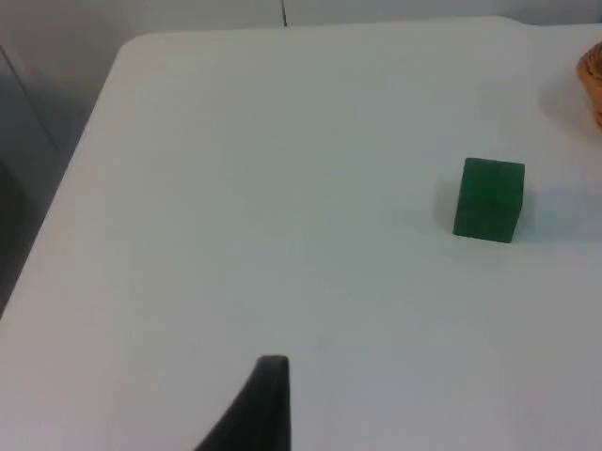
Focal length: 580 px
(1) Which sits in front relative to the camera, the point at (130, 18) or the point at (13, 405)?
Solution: The point at (13, 405).
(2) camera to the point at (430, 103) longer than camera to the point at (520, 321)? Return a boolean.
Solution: True
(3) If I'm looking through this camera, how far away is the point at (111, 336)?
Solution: Around 467 millimeters.
